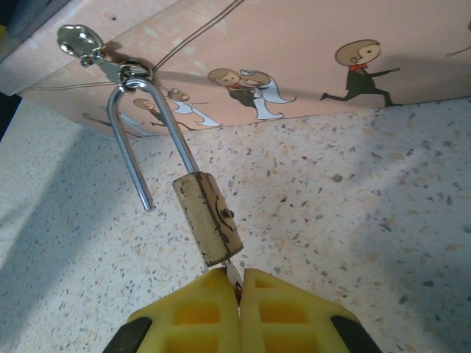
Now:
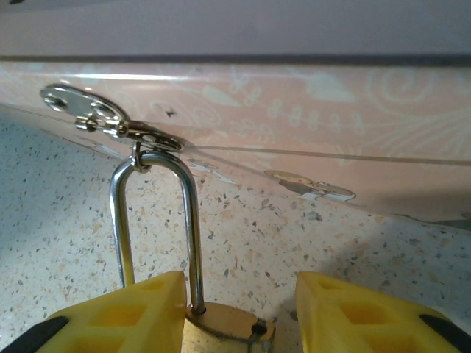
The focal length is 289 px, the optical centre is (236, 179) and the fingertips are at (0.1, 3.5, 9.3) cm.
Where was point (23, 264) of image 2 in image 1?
[101, 244]
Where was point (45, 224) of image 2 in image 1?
[114, 207]
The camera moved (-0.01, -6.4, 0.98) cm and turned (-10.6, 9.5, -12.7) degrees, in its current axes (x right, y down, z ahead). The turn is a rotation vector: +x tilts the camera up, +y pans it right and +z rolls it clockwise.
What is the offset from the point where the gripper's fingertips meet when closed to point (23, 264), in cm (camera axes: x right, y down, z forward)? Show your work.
In image 1: (101, 244)
Lens distortion: small
With the camera's turn undone = (101, 244) rotated by (10.6, -9.5, 12.7) degrees = (34, 154)
Parallax in y = 154 − 264 = -110 px
Pixels from centre = 154 − 179 = -25 px
Depth = (focal length × move down − pixels from centre × move ahead) ÷ parallax = (289 × (-6.4) − (-25) × 0.98) ÷ (-110) = (-1849.6 − (-24.5)) ÷ (-110) = -1825.1 ÷ (-110) = 16.6 cm
Right of the camera ≈ -12.4 cm
Down from the camera ≈ 5.0 cm
From the fingertips = (right, down, depth) − fingertips = (-12.4, 5.0, 16.6) − (0.1, 3.5, 9.3) = (-12.5, 1.5, 7.3) cm
Between the fingers? no
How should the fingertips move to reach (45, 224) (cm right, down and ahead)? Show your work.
In image 1: (114, 207)
Lens distortion: small
With the camera's turn undone = (114, 207) rotated by (10.6, -9.5, 12.7) degrees = (54, 118)
Parallax in y = 118 − 224 = -106 px
Pixels from centre = 118 − 179 = -61 px
Depth = (focal length × move down − pixels from centre × move ahead) ÷ parallax = (289 × (-6.4) − (-61) × 0.98) ÷ (-106) = (-1849.6 − (-59.78)) ÷ (-106) = -1789.82 ÷ (-106) = 16.9 cm
Right of the camera = (x − centre x) × depth ÷ focal length = (45 − 236) × 16.9 ÷ 289 = -11.2 cm
Down from the camera = (y − centre y) × depth ÷ focal length = (224 − 179) × 16.9 ÷ 289 = 2.6 cm
From the fingertips = (right, down, depth) − fingertips = (-11.2, 2.6, 16.9) − (0.1, 3.5, 9.3) = (-11.3, -0.9, 7.6) cm
Between the fingers? no
